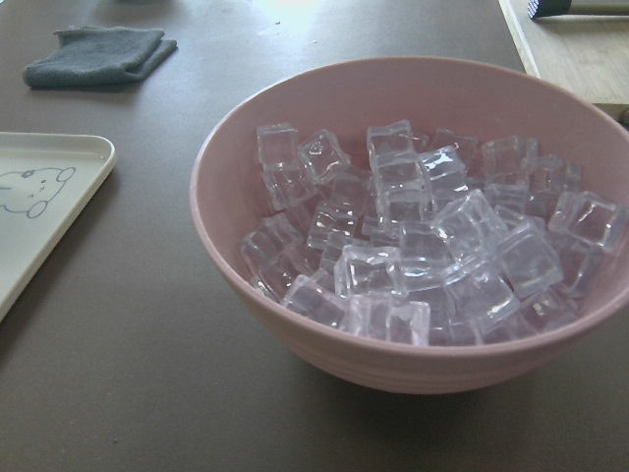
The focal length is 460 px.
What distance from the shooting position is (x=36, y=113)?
1.429ft

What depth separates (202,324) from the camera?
0.262 m

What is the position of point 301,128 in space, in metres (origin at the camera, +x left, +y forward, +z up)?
(0.008, 0.276, 0.067)

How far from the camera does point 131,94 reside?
17.76 inches

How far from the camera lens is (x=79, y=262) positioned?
0.301m

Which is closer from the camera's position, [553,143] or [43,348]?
[553,143]

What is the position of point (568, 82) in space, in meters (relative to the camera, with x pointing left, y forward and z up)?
(-0.218, 0.392, 0.135)

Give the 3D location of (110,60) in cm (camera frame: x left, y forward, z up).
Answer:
(21.6, 48.2, 18.8)

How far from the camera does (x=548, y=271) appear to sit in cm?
18.9

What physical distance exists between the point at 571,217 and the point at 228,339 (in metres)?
0.183

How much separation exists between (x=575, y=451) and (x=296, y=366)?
13.5 centimetres

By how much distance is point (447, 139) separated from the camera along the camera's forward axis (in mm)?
265

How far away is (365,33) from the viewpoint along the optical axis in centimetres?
51.9

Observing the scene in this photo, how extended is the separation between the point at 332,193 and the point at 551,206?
11.1cm

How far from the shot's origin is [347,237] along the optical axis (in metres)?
0.237

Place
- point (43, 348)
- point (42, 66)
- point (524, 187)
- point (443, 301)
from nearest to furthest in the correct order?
point (443, 301) → point (524, 187) → point (43, 348) → point (42, 66)

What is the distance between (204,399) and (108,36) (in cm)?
46.4

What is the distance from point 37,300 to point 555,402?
0.296 meters

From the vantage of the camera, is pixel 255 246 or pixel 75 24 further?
pixel 75 24

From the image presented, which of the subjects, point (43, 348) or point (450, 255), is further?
point (43, 348)

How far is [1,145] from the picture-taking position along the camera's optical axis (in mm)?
393

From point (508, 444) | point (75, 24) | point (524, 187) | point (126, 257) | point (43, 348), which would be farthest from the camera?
point (75, 24)

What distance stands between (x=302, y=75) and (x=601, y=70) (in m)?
0.300
